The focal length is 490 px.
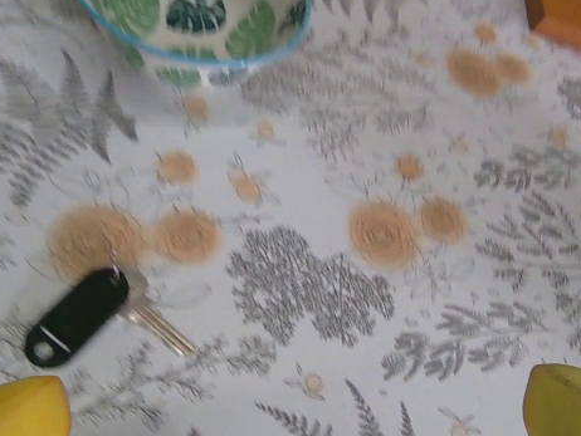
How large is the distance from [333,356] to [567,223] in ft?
0.625

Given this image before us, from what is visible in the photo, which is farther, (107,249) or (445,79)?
(445,79)

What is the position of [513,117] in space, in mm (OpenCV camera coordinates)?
(161, -73, 352)

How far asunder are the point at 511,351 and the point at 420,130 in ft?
0.474

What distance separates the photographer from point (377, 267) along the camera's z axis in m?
0.259

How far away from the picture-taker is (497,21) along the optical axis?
0.409m

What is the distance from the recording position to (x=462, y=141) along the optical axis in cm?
32.4

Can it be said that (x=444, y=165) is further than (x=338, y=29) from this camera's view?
No

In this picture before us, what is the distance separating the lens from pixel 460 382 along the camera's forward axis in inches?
9.44

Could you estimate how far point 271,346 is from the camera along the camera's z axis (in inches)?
8.74

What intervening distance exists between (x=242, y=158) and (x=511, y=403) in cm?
18.6

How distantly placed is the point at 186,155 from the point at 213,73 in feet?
0.155

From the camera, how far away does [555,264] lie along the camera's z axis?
0.295 m

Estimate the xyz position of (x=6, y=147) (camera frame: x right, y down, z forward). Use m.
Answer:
(-0.136, -0.034, 0.232)

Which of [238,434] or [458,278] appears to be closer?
[238,434]

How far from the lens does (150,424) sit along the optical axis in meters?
0.193

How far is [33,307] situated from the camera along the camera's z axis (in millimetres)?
201

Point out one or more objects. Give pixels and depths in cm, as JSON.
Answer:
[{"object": "black key", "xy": [79, 316], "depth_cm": 20.0}, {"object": "bench", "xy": [294, 165], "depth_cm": 27.6}]
